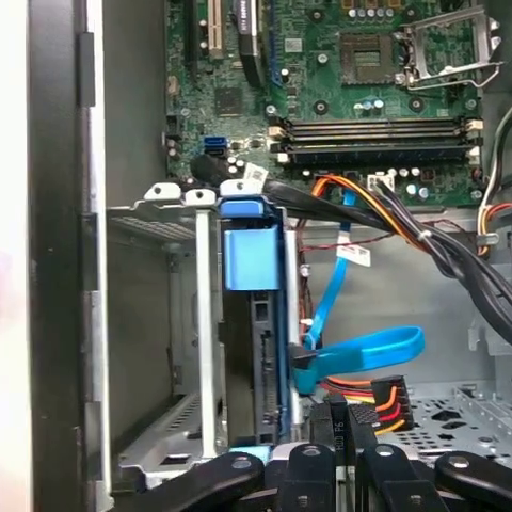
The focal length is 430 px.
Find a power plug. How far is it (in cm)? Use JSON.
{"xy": [379, 394], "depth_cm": 18.9}
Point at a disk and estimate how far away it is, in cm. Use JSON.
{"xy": [254, 268], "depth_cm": 18.2}
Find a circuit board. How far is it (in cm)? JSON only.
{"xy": [326, 64], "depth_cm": 33.1}
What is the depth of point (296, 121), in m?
0.321
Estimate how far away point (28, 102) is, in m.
0.167
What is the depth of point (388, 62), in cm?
33.0
